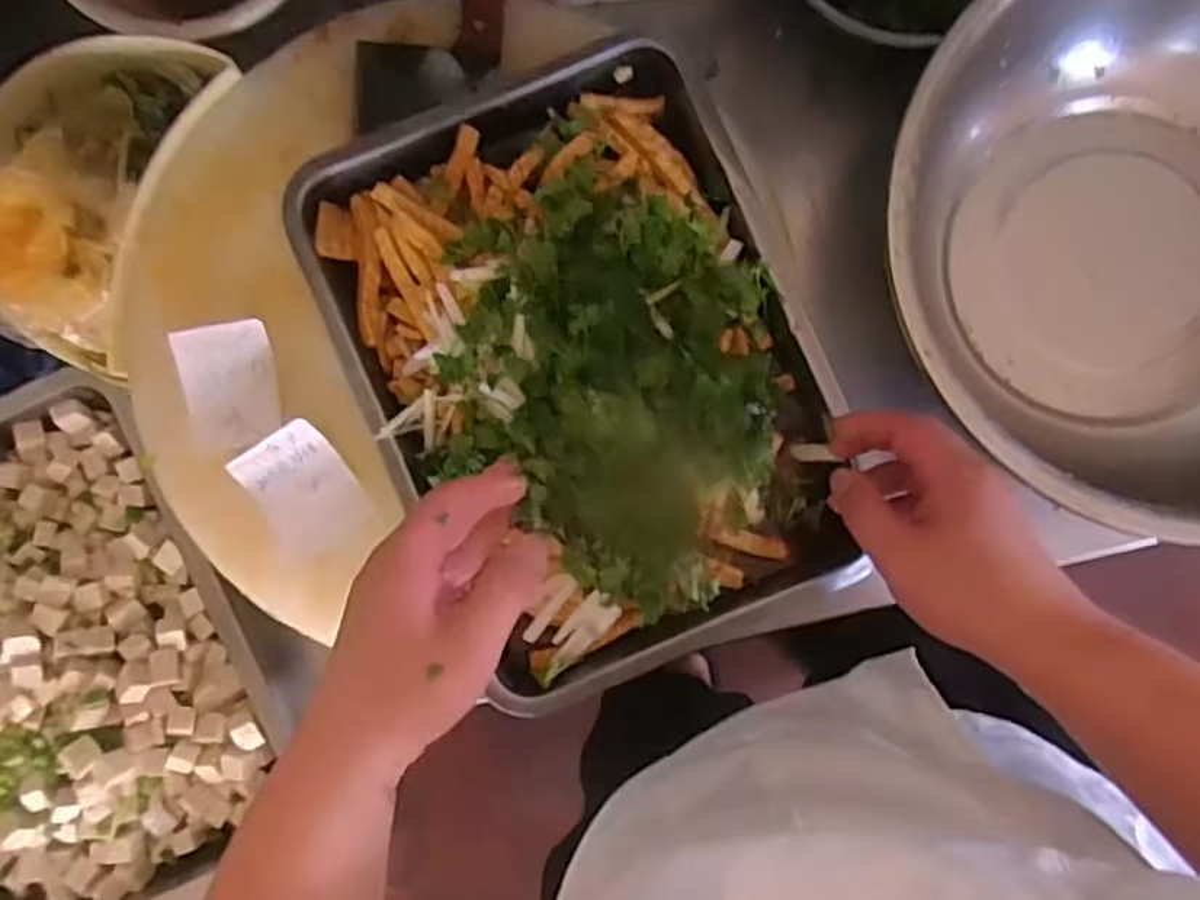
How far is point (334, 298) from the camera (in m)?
0.466
